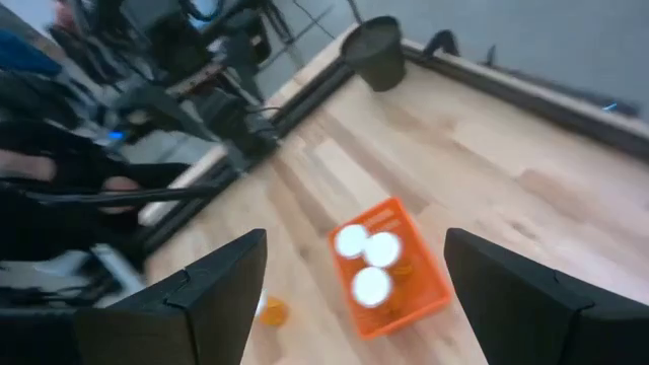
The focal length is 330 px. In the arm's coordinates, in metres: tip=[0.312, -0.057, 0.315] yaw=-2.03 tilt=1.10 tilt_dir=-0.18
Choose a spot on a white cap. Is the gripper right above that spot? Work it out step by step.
White cap: pixel (372, 282)
Going straight down, the gripper lands: below the image
Offset right in the image: about -0.091 m
Offset up in the image: about 0.093 m
Image right, in the arm's axes = (cos(yaw), sin(yaw)) = (cos(-2.03), sin(-2.03)) = (-0.443, -0.896)
Image up, in the arm's axes = (-sin(yaw), cos(yaw)) = (0.896, -0.443)
Move = offset right * image right + offset up * image up = -0.091 * (-0.443, -0.896) + 0.093 * (0.896, -0.443) = (0.124, 0.040) m
Goal = tip + move = (0.312, -0.057) + (0.124, 0.040) = (0.436, -0.017) m
Length of the move = sqrt(0.124^2 + 0.040^2) = 0.130 m
Lined up (within 0.02 m)? 0.130 >= 0.02, so no
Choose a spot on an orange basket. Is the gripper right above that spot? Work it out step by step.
Orange basket: pixel (424, 290)
Going straight down, the gripper lands: below the image
Offset right in the image: about -0.046 m
Offset up in the image: about 0.098 m
Image right, in the arm's axes = (cos(yaw), sin(yaw)) = (cos(-2.03), sin(-2.03)) = (-0.443, -0.896)
Image up, in the arm's axes = (-sin(yaw), cos(yaw)) = (0.896, -0.443)
Move = offset right * image right + offset up * image up = -0.046 * (-0.443, -0.896) + 0.098 * (0.896, -0.443) = (0.108, -0.002) m
Goal = tip + move = (0.312, -0.057) + (0.108, -0.002) = (0.420, -0.059) m
Length of the move = sqrt(0.108^2 + (-0.002)^2) = 0.108 m
Lined up (within 0.02 m)? 0.108 >= 0.02, so no
